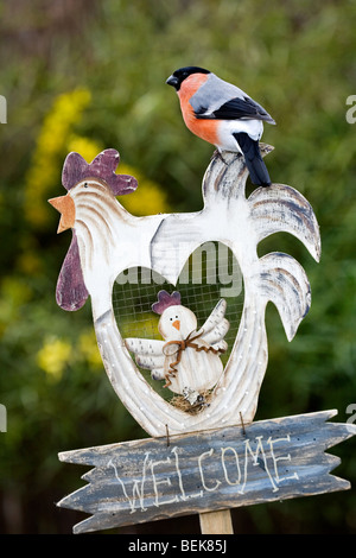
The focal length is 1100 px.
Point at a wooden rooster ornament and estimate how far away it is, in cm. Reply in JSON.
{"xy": [169, 258], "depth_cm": 116.0}
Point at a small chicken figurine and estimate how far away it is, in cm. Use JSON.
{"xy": [184, 348], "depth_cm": 114.5}
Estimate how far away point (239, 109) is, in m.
1.139
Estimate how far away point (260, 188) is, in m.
1.164
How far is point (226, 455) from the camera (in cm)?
113.5
